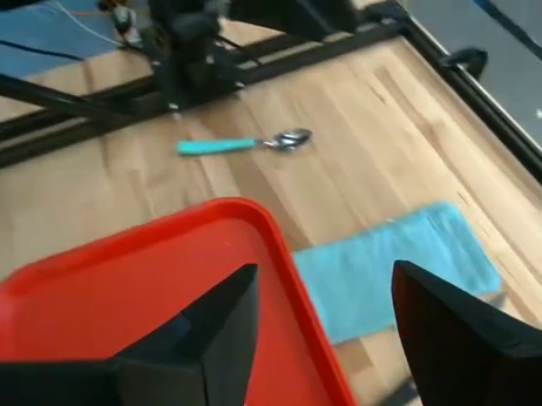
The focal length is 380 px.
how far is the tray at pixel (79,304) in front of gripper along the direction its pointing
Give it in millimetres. about 280 millimetres
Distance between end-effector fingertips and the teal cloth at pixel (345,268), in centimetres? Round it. about 35 centimetres
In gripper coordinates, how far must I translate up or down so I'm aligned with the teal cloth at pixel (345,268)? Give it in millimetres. down: 166 millimetres
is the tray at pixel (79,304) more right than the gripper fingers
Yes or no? no
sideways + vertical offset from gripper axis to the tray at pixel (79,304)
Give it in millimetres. left: 256 millimetres / down: 200 millimetres
